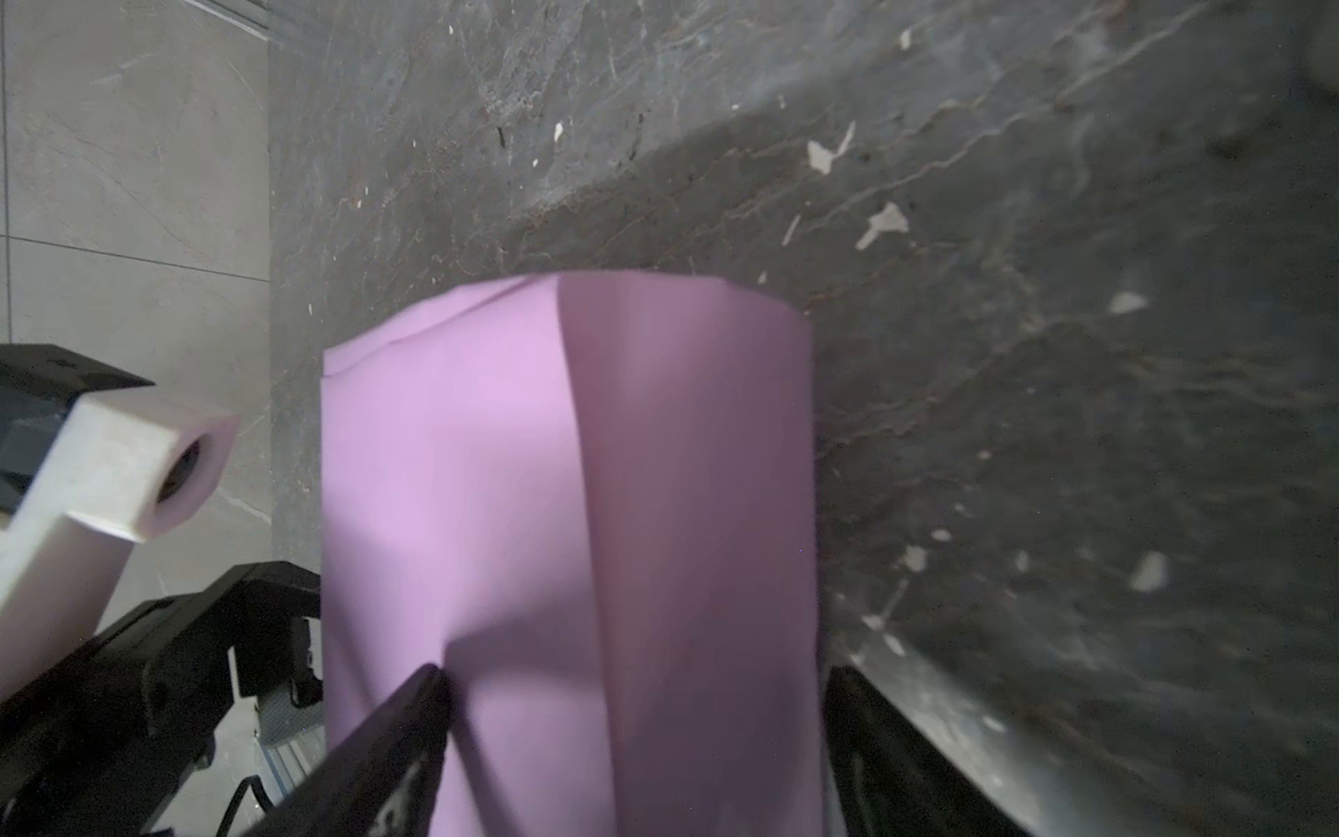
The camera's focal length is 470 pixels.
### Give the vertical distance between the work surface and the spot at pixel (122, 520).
118mm.

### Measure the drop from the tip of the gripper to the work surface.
51mm.

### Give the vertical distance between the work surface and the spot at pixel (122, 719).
118mm.

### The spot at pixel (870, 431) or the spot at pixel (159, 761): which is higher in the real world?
The spot at pixel (159, 761).

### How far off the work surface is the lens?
121mm.

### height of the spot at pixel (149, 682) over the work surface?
113mm.

